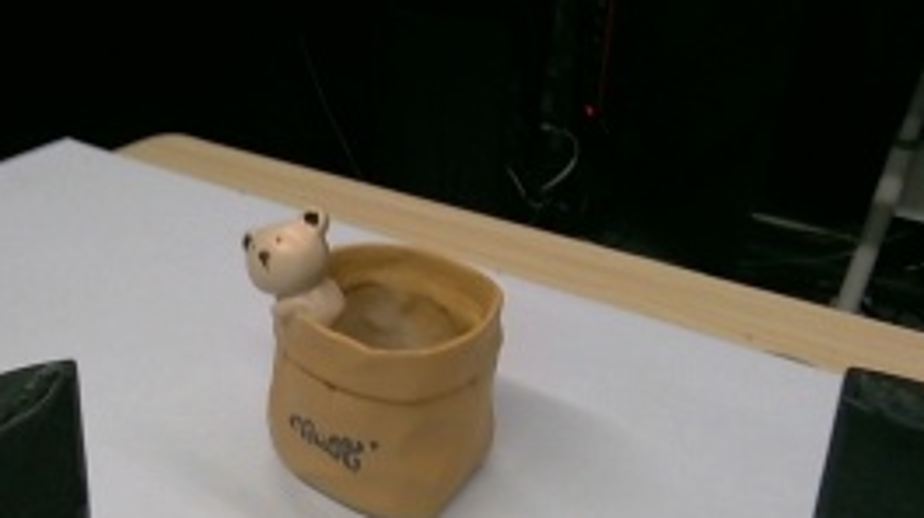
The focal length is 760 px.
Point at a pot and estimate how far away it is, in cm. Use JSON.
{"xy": [383, 411], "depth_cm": 24.4}
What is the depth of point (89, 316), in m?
0.40
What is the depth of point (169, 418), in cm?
32.9
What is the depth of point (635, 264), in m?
0.47
